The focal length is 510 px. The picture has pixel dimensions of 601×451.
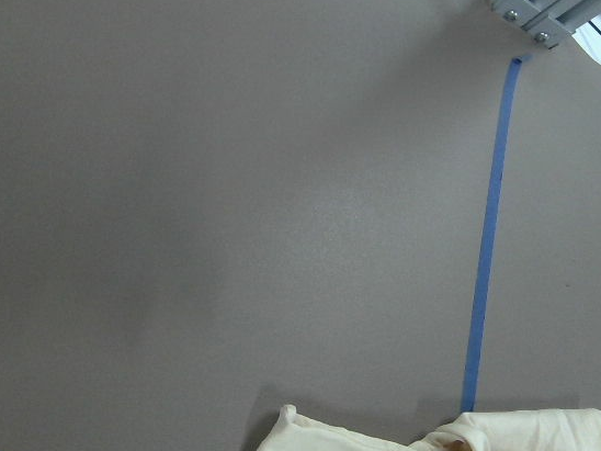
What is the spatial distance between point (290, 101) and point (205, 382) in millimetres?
162

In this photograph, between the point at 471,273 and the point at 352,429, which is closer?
the point at 352,429

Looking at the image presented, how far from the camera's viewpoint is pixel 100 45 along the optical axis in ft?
0.843

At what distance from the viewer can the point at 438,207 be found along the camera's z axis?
1.067ft

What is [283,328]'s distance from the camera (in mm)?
260

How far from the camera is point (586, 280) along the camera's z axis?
14.42 inches

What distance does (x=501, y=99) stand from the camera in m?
0.378

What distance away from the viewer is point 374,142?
317 millimetres

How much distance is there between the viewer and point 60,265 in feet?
0.733

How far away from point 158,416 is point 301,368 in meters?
0.072

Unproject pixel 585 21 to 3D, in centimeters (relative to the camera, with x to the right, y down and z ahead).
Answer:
(21.1, -15.1, 37.7)

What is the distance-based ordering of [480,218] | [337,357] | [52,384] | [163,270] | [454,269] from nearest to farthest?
[52,384] → [163,270] → [337,357] → [454,269] → [480,218]

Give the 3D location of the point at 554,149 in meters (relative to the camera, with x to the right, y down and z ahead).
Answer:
(0.193, -0.058, 0.389)

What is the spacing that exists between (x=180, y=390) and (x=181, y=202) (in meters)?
0.089

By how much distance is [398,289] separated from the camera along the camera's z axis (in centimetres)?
29.5

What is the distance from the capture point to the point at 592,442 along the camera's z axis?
32.4cm

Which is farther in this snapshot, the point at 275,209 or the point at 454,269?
the point at 454,269

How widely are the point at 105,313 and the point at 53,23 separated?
0.146 metres

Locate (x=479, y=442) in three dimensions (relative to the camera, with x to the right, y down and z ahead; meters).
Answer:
(0.099, 0.120, 0.285)

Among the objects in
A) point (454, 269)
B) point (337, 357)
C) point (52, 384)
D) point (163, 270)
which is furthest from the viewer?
point (454, 269)

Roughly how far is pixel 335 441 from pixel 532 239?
0.657 feet

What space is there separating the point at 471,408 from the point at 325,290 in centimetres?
11.2

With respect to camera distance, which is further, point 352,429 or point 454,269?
point 454,269
